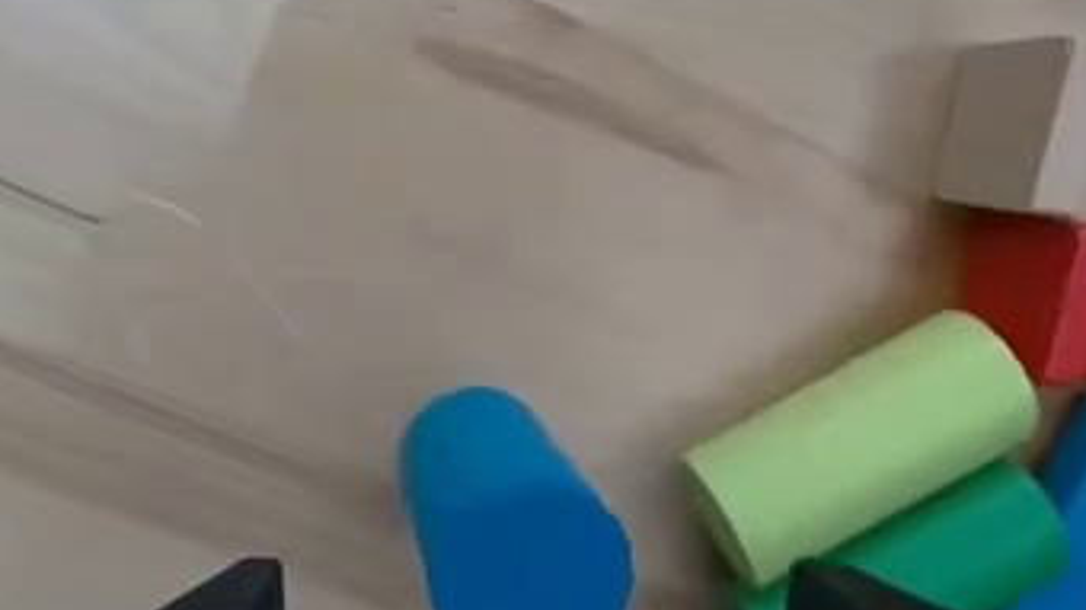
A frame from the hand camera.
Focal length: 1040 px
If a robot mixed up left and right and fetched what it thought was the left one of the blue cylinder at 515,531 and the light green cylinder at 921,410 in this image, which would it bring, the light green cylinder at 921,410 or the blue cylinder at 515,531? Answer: the light green cylinder
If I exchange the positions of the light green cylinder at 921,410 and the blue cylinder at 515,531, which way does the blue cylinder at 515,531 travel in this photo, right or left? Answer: right
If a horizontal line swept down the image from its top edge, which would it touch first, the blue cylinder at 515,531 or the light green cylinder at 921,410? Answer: the light green cylinder
